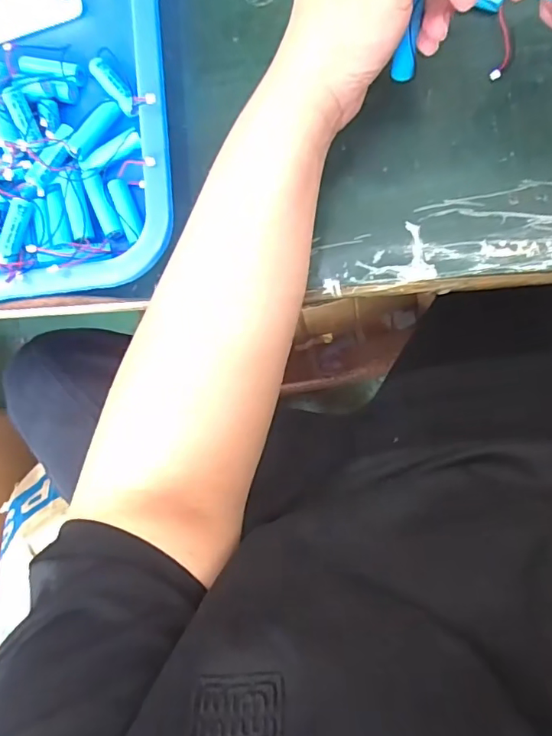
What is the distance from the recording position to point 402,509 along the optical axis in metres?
0.34

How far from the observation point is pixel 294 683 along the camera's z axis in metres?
0.21

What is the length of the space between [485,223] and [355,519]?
21.2cm

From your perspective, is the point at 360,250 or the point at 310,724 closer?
the point at 310,724

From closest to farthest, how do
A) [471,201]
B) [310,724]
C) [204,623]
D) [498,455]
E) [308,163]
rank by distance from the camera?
[310,724] < [204,623] < [308,163] < [471,201] < [498,455]

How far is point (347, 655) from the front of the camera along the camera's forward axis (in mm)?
224

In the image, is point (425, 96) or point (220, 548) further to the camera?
point (425, 96)

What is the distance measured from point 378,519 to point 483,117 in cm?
27.7

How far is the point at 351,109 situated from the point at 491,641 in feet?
0.94

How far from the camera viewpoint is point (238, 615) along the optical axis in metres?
0.25

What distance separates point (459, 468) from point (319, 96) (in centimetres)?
26.4

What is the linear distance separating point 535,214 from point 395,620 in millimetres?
259

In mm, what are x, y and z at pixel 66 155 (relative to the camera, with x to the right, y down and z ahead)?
(-150, -151, 359)

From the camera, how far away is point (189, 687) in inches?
8.37

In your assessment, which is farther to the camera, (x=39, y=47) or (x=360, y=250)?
(x=39, y=47)

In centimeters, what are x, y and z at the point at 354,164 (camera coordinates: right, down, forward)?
(5.4, -14.0, 34.5)

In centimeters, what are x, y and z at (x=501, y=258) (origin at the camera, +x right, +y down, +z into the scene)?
(14.7, -7.1, 32.6)

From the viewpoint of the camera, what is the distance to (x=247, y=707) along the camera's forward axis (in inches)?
8.14

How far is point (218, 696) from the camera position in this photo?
0.21 m

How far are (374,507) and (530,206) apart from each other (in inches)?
8.76

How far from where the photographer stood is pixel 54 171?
0.35 metres

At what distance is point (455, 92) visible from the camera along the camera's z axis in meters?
0.34

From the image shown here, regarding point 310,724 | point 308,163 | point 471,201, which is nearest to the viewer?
point 310,724
